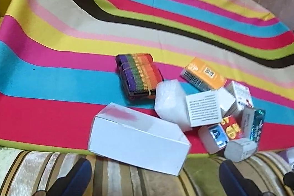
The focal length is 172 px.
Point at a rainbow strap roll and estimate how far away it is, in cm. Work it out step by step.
Position in the image: (139, 75)
Opposite edges: (119, 77), (161, 74)
Apparent size = sqrt((161 - 119)^2 + (77 - 74)^2) = 42 px
Real size ≈ 5.9 cm
Depth = focal length * real size / apparent size = 172 * 5.9 / 42 = 24.2 cm
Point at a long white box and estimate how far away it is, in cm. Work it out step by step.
Position in the image: (139, 142)
Opposite edges: (92, 124), (186, 155)
Apparent size = sqrt((186 - 92)^2 + (155 - 124)^2) = 99 px
Real size ≈ 8.6 cm
Depth = focal length * real size / apparent size = 172 * 8.6 / 99 = 14.9 cm
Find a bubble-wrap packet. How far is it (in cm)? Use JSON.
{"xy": [171, 103], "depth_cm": 19.8}
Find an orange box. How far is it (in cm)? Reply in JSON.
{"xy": [203, 74], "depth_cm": 28.0}
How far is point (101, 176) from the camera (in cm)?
13.3
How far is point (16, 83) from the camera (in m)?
0.188
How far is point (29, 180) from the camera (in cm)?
11.4
